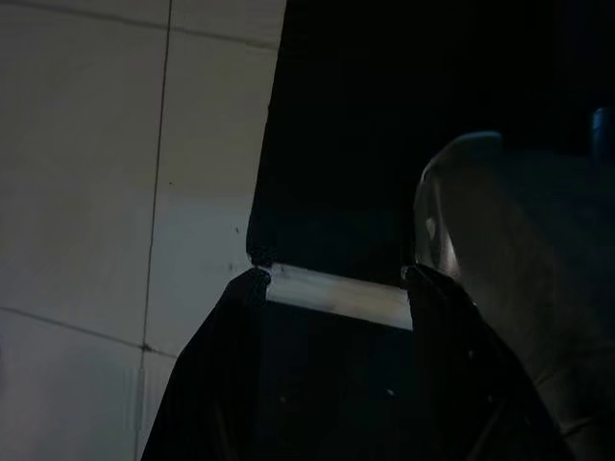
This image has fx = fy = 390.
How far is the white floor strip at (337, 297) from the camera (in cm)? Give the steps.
Real size ≈ 6.6 cm
Edge pixels: (334, 313), (342, 278)
Apparent size = √((342 − 334)² + (313 − 278)²) = 36 px
Distance = focal length × real size ÷ apparent size = 390 × 6.6 ÷ 36 = 71.5 cm
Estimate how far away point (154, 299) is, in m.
0.763
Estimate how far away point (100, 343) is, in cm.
81.5
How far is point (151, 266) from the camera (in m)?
0.746
